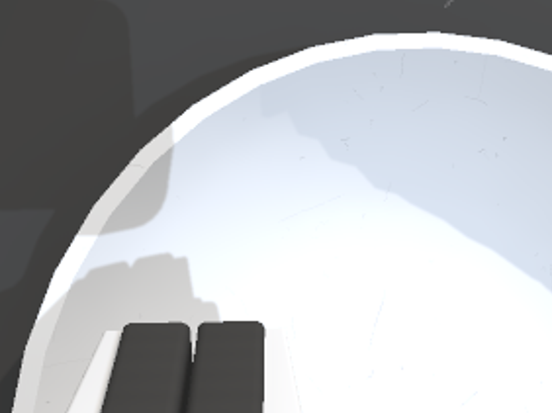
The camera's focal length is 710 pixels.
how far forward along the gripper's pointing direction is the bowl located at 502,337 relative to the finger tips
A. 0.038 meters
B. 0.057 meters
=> A
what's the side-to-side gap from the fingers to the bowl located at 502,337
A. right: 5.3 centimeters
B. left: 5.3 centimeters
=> A
